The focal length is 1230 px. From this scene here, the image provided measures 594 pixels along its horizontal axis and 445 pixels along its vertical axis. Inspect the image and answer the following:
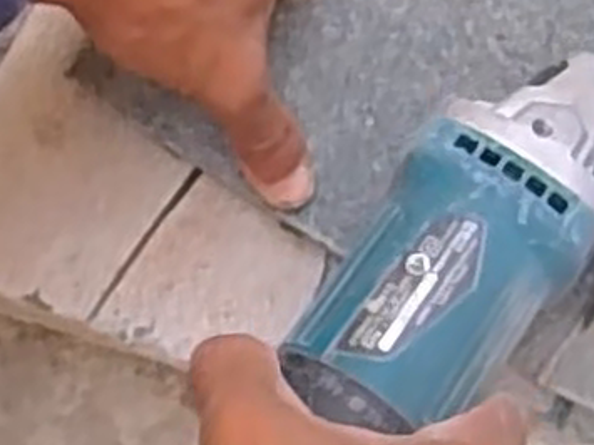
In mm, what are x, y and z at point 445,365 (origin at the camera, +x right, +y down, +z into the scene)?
(41, 39, 341)

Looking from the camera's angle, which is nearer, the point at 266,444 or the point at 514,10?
the point at 266,444

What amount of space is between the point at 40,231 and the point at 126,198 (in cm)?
3.3

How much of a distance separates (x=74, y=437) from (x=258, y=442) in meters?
0.272

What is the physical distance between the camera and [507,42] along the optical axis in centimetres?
45.1

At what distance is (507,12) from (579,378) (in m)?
0.149

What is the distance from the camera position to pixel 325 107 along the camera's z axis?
0.457m

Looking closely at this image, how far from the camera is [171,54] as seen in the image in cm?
39.2

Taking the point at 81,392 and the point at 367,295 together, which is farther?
the point at 81,392

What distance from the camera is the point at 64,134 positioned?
0.467 m

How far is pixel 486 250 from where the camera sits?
35.2cm

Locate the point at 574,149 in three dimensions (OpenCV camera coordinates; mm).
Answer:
(85, -22, 370)

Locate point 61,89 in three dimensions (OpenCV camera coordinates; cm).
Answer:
(-8.7, -5.0, 46.6)

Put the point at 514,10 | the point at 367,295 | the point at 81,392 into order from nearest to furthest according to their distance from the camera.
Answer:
the point at 367,295 → the point at 514,10 → the point at 81,392

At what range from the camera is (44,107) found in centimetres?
46.8

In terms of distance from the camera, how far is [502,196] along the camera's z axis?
0.358 m

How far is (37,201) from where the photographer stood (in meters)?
0.467

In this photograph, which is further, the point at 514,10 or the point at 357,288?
the point at 514,10

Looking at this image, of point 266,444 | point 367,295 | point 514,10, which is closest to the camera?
point 266,444

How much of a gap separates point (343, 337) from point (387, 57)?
0.149 m

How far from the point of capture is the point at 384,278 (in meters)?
0.350

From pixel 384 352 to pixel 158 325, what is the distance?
13.6 centimetres

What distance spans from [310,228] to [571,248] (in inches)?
4.50
